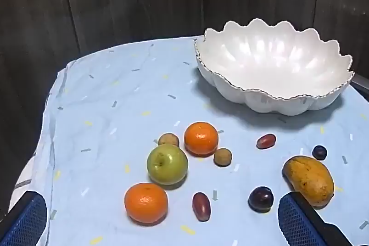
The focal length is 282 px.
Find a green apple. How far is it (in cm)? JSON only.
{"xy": [167, 164], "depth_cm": 31.4}
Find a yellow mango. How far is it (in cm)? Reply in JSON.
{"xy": [309, 180], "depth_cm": 27.7}
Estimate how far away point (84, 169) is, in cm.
36.2
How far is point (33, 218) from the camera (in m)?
0.092
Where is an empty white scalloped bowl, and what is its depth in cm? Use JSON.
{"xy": [275, 68], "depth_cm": 52.0}
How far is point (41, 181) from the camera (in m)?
0.346
